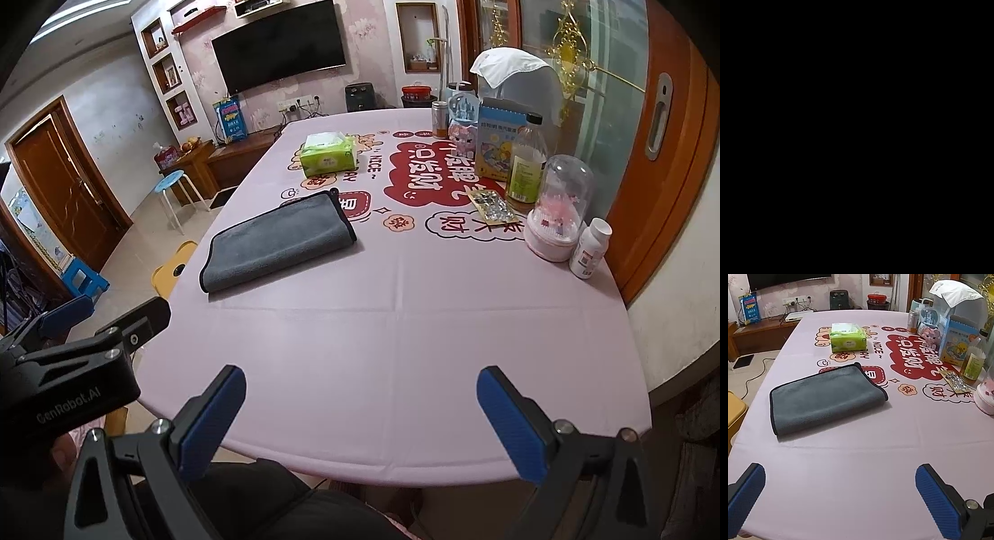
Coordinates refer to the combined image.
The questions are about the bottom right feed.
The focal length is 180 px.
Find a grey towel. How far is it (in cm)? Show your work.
Position in the image: (825, 400)
Endpoints: (770, 416), (874, 382)
Apparent size = sqrt((874 - 770)^2 + (416 - 382)^2) = 109 px
Actual size ≈ 29.7 cm
Distance = focal length * actual size / apparent size = 180 * 29.7 / 109 = 49.0 cm
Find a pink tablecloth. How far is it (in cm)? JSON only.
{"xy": [869, 465], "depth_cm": 36.1}
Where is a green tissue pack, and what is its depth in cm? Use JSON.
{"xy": [848, 339], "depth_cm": 61.1}
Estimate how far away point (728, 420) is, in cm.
87.4
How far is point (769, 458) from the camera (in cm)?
38.3
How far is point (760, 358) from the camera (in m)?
2.099
